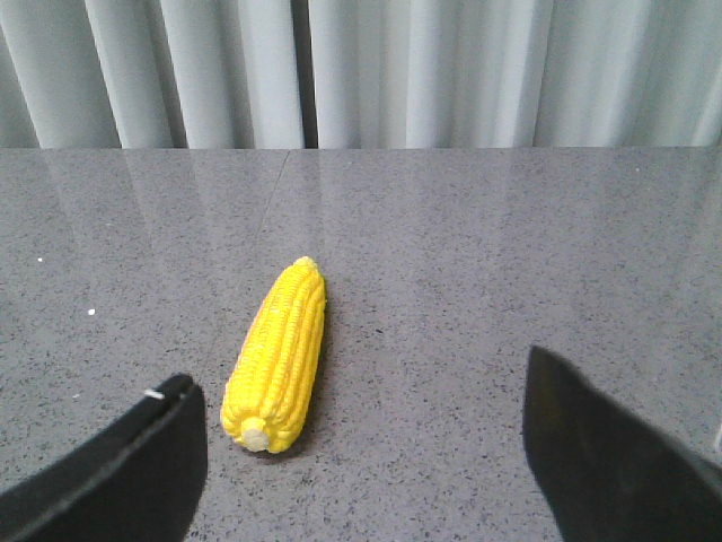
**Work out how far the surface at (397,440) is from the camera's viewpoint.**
Somewhere near 33.7 cm.

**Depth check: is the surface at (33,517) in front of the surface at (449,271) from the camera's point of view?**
yep

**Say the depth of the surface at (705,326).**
It's 41.7 cm away.

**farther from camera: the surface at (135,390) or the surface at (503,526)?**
It's the surface at (135,390).

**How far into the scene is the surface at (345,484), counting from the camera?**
Around 31.3 cm.

